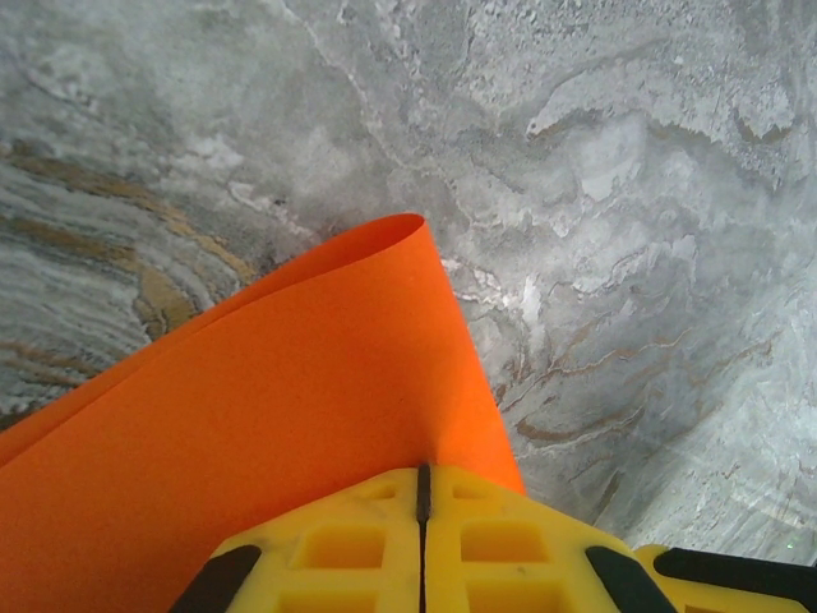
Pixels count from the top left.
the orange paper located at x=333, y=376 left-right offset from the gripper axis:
Left: 1.3 centimetres
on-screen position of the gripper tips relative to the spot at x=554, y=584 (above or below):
Above
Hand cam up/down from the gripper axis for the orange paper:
Up
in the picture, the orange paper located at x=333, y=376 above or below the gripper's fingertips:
Above
